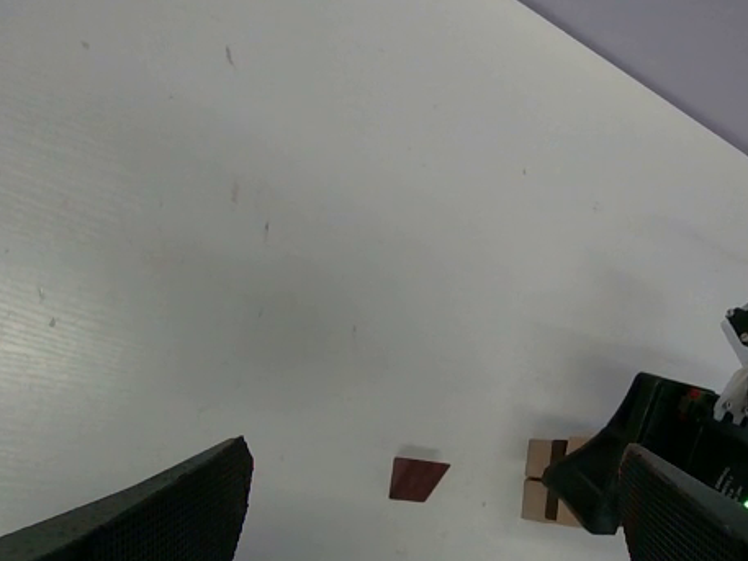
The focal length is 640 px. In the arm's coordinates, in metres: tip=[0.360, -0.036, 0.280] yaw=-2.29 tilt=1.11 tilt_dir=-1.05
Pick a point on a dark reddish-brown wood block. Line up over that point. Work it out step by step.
Dark reddish-brown wood block: pixel (416, 476)
Spot straight below the gripper: (196, 450)
Offset right in the image ~ 0.144 m
Offset up in the image ~ -0.015 m
Image right, in the arm's axes = (cos(yaw), sin(yaw)) = (cos(-2.29), sin(-2.29)) = (-0.659, -0.752)
Image up, in the arm's axes = (-sin(yaw), cos(yaw)) = (0.752, -0.659)
Move = offset right * image right + offset up * image up = 0.144 * (-0.659, -0.752) + (-0.015) * (0.752, -0.659) = (-0.106, -0.098) m
New position = tip + move = (0.360, -0.036) + (-0.106, -0.098) = (0.254, -0.134) m
Length of the move = sqrt((-0.106)**2 + (-0.098)**2) = 0.144 m
Lined up before the move (within 0.02 m)? 0.144 >= 0.02, so no
